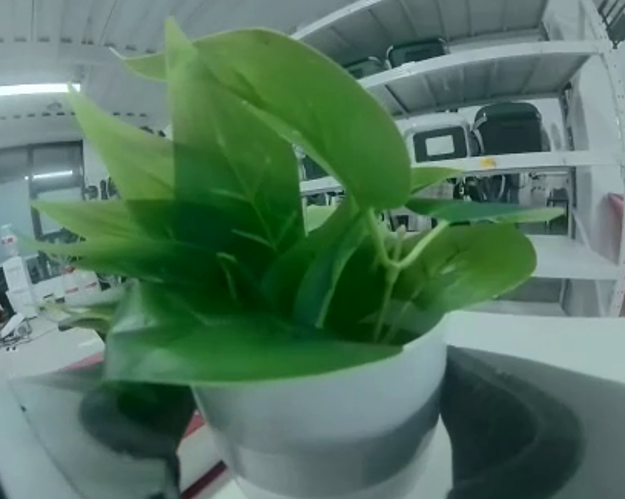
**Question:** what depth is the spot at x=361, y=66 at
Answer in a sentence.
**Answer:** The spot at x=361, y=66 appears at a camera distance of 909 millimeters.

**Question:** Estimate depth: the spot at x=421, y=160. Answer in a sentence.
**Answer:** In this image, the depth of the spot at x=421, y=160 is roughly 904 millimeters.

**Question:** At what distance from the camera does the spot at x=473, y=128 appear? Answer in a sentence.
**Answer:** The picture puts the spot at x=473, y=128 at a depth of 761 millimeters.

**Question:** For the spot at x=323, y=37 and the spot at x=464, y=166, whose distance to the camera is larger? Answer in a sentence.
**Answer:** Between the spot at x=323, y=37 and the spot at x=464, y=166, the more distant from the lens is the spot at x=323, y=37.

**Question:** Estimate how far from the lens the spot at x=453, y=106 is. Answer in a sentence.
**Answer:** In this image, the depth of the spot at x=453, y=106 is roughly 1063 millimeters.

